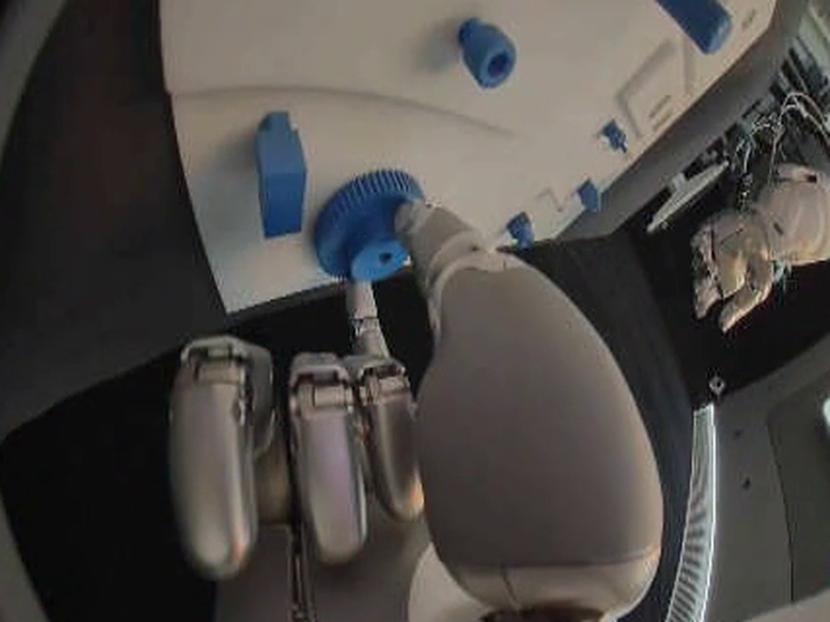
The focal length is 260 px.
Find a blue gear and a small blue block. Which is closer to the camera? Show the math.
Blue gear: pixel (354, 232), depth ≈ 11.4 cm
Small blue block: pixel (280, 162), depth ≈ 5.6 cm
Compare the depths: 5.6 < 11.4
Answer: small blue block
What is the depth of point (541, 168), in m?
0.169
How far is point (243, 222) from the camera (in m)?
0.086
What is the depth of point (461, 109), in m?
0.083
